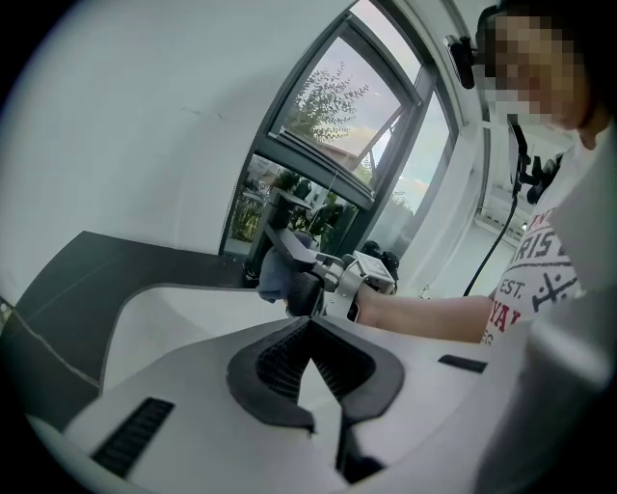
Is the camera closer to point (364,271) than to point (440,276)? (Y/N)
Y
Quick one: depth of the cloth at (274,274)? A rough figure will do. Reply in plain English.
209 mm.
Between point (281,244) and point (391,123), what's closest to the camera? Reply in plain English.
That would be point (281,244).
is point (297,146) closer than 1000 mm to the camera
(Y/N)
Y
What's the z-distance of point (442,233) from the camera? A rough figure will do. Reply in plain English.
About 1192 mm from the camera.
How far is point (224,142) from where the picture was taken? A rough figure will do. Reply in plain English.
Its depth is about 215 mm.
